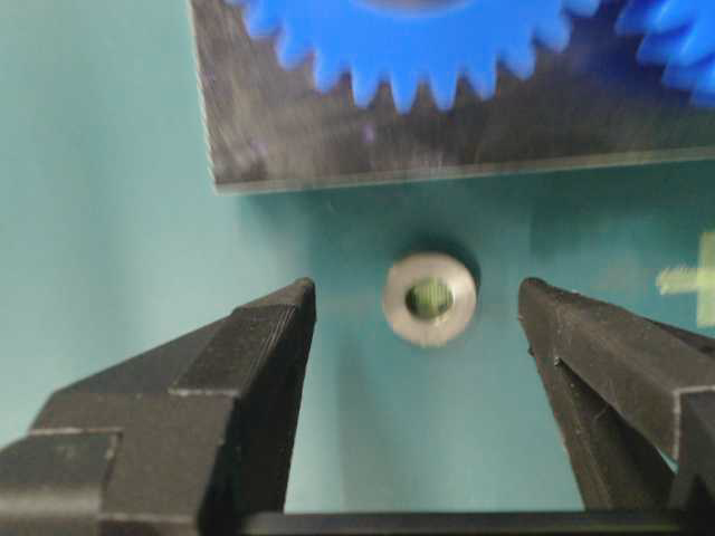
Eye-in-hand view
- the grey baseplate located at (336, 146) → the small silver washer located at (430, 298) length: 5.1 centimetres
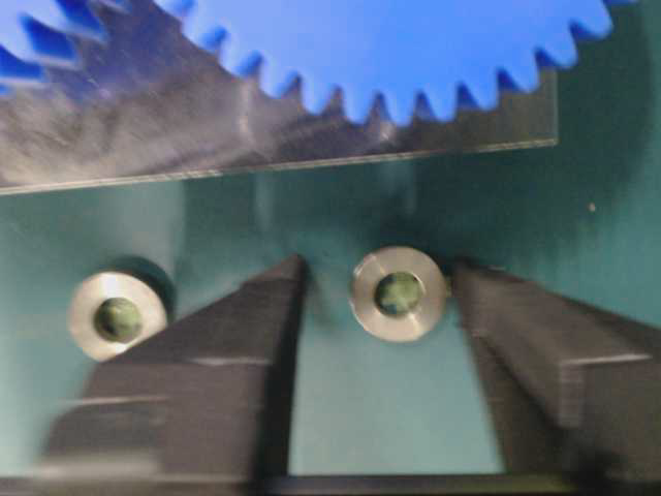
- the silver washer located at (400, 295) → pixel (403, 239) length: 1.4 centimetres
